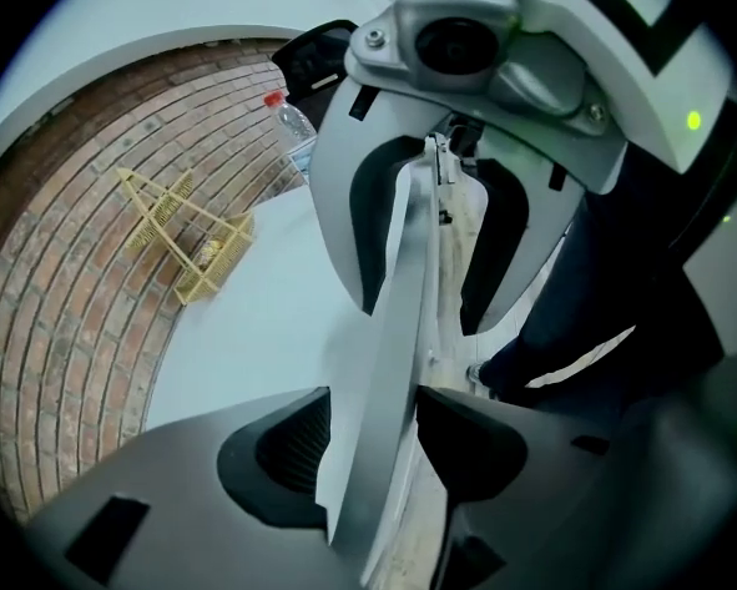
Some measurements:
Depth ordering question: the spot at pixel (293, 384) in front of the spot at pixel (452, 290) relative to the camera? Yep.
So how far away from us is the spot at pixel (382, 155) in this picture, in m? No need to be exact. Roughly 0.08 meters.
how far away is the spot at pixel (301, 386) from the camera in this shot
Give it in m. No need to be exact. The spot at pixel (301, 386) sits about 0.19 meters away.
